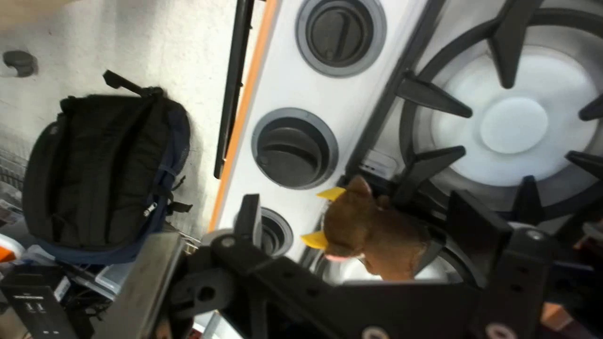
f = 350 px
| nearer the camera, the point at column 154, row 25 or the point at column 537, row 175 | point at column 537, row 175 |
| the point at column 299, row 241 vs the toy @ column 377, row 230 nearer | toy @ column 377, row 230 |
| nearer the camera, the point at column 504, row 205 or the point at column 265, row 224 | point at column 504, row 205 |
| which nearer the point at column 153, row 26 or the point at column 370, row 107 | point at column 370, row 107 |
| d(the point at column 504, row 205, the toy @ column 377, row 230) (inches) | 3.1 |
